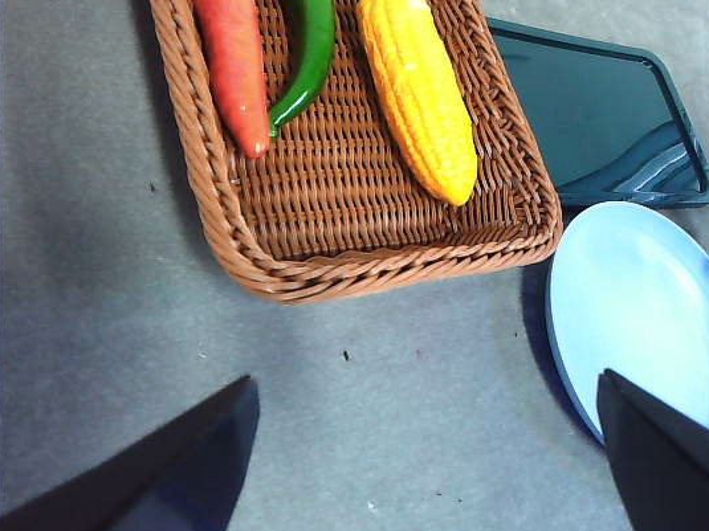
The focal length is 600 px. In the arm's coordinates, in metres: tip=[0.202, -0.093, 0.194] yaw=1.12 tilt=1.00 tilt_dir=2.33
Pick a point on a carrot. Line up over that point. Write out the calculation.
Carrot: at (223, 25)
Spot straight below the gripper: (233, 508)
Offset right in the picture: about -0.053 m
Offset up in the picture: about 0.212 m
Picture right, in the arm's axes = (cos(yaw), sin(yaw)) = (cos(1.12), sin(1.12)) = (0.436, 0.900)
Picture up, in the arm's axes = (-sin(yaw), cos(yaw)) = (-0.900, 0.436)
Move = offset right * picture right + offset up * picture up = -0.053 * (0.436, 0.900) + 0.212 * (-0.900, 0.436) = (-0.214, 0.045) m
Goal = tip + move = (0.202, -0.093) + (-0.214, 0.045) = (-0.012, -0.048) m
Distance to move = sqrt((-0.214)^2 + 0.045^2) = 0.219 m
Already lined up (within 0.02 m)? 0.219 >= 0.02, so no
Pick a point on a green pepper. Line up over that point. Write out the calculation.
Green pepper: at (302, 20)
Spot straight below the gripper: (233, 508)
Offset right in the picture: about -0.014 m (as if seen from straight overhead; perspective puts the point's pixel right of the landing spot)
Offset up in the picture: about 0.249 m
Picture right, in the arm's axes = (cos(yaw), sin(yaw)) = (cos(1.12), sin(1.12)) = (0.436, 0.900)
Picture up, in the arm's axes = (-sin(yaw), cos(yaw)) = (-0.900, 0.436)
Move = offset right * picture right + offset up * picture up = -0.014 * (0.436, 0.900) + 0.249 * (-0.900, 0.436) = (-0.230, 0.096) m
Goal = tip + move = (0.202, -0.093) + (-0.230, 0.096) = (-0.028, 0.003) m
Distance to move = sqrt((-0.230)^2 + 0.096^2) = 0.249 m
Already lined up (within 0.02 m)? 0.249 >= 0.02, so no
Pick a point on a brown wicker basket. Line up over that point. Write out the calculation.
Brown wicker basket: at (395, 252)
Spot straight below the gripper: (233, 508)
Offset right in the picture: about 0.048 m
Offset up in the picture: about 0.112 m
Picture right, in the arm's axes = (cos(yaw), sin(yaw)) = (cos(1.12), sin(1.12)) = (0.436, 0.900)
Picture up, in the arm's axes = (-sin(yaw), cos(yaw)) = (-0.900, 0.436)
Move = offset right * picture right + offset up * picture up = 0.048 * (0.436, 0.900) + 0.112 * (-0.900, 0.436) = (-0.080, 0.092) m
Goal = tip + move = (0.202, -0.093) + (-0.080, 0.092) = (0.122, -0.001) m
Distance to move = sqrt((-0.080)^2 + 0.092^2) = 0.122 m
Already lined up (within 0.02 m)? 0.122 >= 0.02, so no
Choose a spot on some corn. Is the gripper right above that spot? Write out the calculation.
Corn: at (416, 88)
Spot straight below the gripper: (233, 508)
Offset right in the picture: about 0.053 m
Offset up in the picture: about 0.214 m
Picture right, in the arm's axes = (cos(yaw), sin(yaw)) = (cos(1.12), sin(1.12)) = (0.436, 0.900)
Picture up, in the arm's axes = (-sin(yaw), cos(yaw)) = (-0.900, 0.436)
Move = offset right * picture right + offset up * picture up = 0.053 * (0.436, 0.900) + 0.214 * (-0.900, 0.436) = (-0.169, 0.141) m
Goal = tip + move = (0.202, -0.093) + (-0.169, 0.141) = (0.033, 0.048) m
Distance to move = sqrt((-0.169)^2 + 0.141^2) = 0.220 m
Lined up (within 0.02 m)? 0.220 >= 0.02, so no
